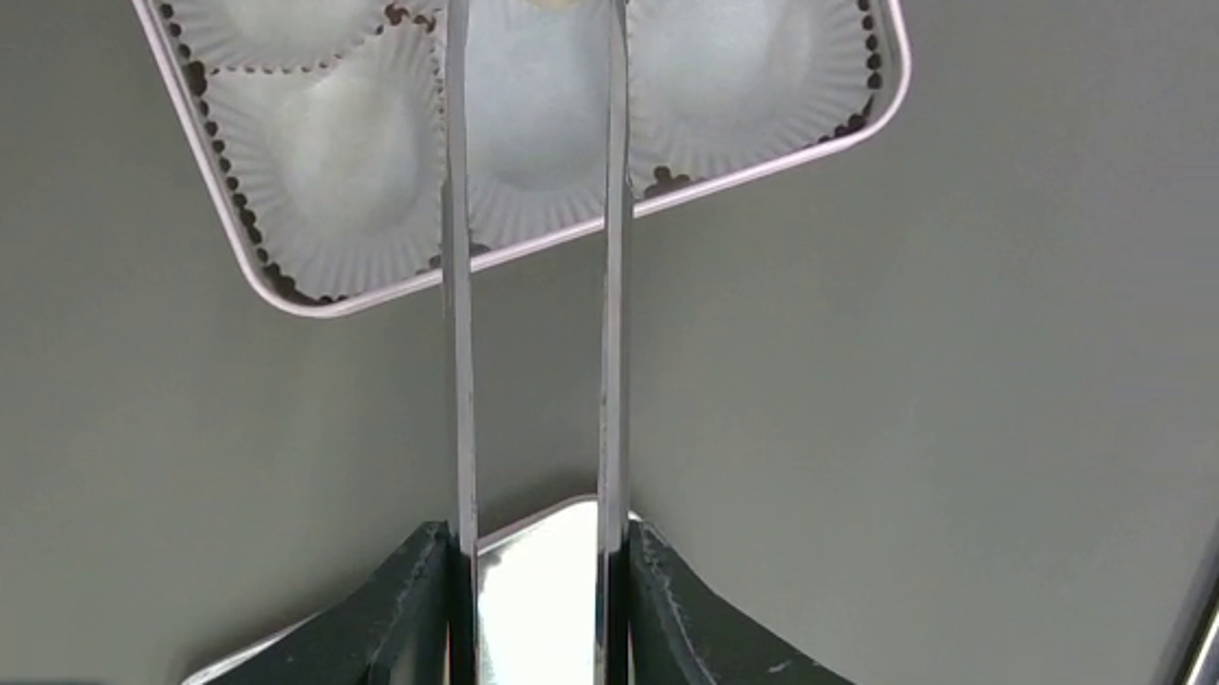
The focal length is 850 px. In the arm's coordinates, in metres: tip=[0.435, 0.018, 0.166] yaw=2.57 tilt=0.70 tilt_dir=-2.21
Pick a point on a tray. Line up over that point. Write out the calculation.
Tray: at (766, 22)
Going straight down, the gripper lands at: (517, 417)
Gap right in the picture ≈ 0.072 m
Gap up in the picture ≈ 0.119 m
Picture right, in the arm's axes = (cos(yaw), sin(yaw)) = (cos(2.57), sin(2.57)) = (-0.841, 0.541)
Picture up, in the arm's axes = (-sin(yaw), cos(yaw)) = (-0.541, -0.841)
Move = gap right · picture right + gap up · picture up = 0.072 · (-0.841, 0.541) + 0.119 · (-0.541, -0.841) = (-0.125, -0.061) m
Goal = tip + move = (0.435, 0.018) + (-0.125, -0.061) = (0.310, -0.043) m
Length of the move = √((-0.125)² + (-0.061)²) = 0.139 m
Lined up before moving (within 0.02 m)? 0.139 ≥ 0.02, so no
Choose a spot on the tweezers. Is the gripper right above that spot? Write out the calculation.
Tweezers: at (465, 437)
Going straight down, the gripper lands at: (517, 417)
Gap right in the picture ≈ -0.018 m
Gap up in the picture ≈ -0.007 m
Picture right, in the arm's axes = (cos(yaw), sin(yaw)) = (cos(2.57), sin(2.57)) = (-0.841, 0.541)
Picture up, in the arm's axes = (-sin(yaw), cos(yaw)) = (-0.541, -0.841)
Move = gap right · picture right + gap up · picture up = -0.018 · (-0.841, 0.541) + (-0.007) · (-0.541, -0.841) = (0.019, -0.004) m
Goal = tip + move = (0.435, 0.018) + (0.019, -0.004) = (0.454, 0.014) m
Length of the move = √(0.019² + (-0.004)²) = 0.019 m
Lined up (within 0.02 m)? 0.019 < 0.02, so yes
